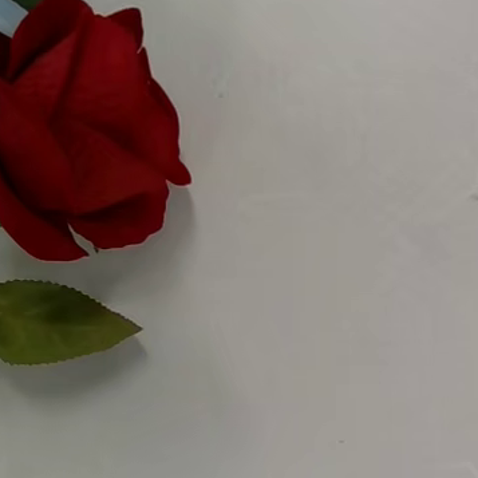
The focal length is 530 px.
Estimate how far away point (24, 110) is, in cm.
16.3
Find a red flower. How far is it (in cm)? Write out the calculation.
Position in the image: (72, 135)
Opposite edges: (37, 5), (109, 249)
Size in the image = sqrt((109 - 37)^2 + (249 - 5)^2) = 254 px
Real size ≈ 8.6 cm
Depth = focal length * real size / size in the image = 530 * 8.6 / 254 = 17.9 cm
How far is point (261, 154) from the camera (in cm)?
21.1
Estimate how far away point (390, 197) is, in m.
0.194
